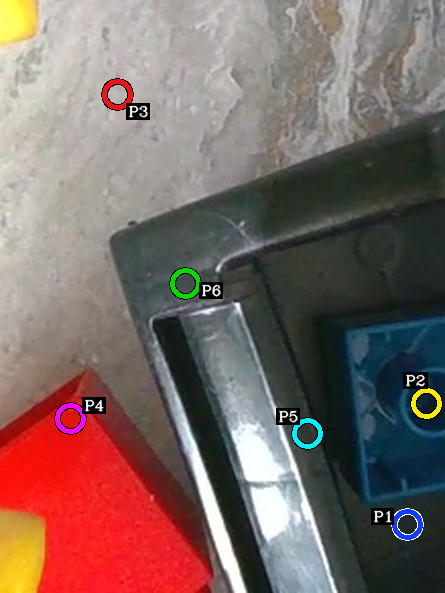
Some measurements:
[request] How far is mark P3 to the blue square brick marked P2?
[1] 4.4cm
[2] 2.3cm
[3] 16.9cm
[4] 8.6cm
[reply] [4]
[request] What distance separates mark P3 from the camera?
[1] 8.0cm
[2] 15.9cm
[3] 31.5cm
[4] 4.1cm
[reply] [2]
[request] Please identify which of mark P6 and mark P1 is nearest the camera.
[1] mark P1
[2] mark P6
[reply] [2]
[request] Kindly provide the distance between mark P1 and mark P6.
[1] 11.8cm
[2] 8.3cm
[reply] [2]
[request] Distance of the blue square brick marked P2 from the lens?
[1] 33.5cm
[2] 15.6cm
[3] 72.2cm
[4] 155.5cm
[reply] [2]
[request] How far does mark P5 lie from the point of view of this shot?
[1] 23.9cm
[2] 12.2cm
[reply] [2]
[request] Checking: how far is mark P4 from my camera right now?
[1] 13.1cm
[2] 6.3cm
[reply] [1]
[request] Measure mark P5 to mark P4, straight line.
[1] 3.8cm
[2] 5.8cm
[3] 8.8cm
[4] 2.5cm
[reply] [1]
